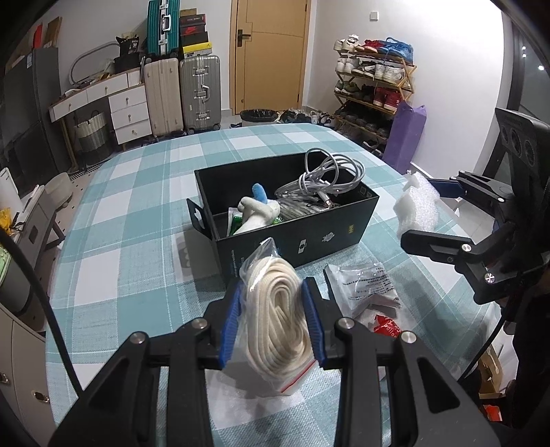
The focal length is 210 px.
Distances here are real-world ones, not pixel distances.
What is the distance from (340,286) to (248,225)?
0.11 metres

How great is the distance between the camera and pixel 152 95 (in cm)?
126.0

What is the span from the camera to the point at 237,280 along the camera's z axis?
0.364 feet

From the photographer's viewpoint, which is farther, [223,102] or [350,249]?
[223,102]

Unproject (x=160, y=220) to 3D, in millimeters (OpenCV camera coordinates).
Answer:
(-158, -12, 265)

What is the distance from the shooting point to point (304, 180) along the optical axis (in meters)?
0.25

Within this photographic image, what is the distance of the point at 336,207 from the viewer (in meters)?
0.19

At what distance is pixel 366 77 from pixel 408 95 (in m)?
0.34

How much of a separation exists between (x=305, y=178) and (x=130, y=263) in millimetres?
239

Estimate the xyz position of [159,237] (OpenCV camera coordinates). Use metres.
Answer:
(-0.147, 0.011, 0.243)

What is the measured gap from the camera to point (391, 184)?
1.245 ft

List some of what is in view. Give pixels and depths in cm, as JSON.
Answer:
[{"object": "plush toy", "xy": [257, 213], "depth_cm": 21.0}, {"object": "box", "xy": [295, 237], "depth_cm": 18.6}]

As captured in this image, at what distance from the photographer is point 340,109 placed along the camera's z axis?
161.0cm

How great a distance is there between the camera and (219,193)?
25.5 cm

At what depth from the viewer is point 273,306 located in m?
0.11

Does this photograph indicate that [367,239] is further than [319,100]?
No

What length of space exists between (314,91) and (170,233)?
102.19 inches

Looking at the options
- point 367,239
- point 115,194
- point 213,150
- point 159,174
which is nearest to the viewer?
point 367,239
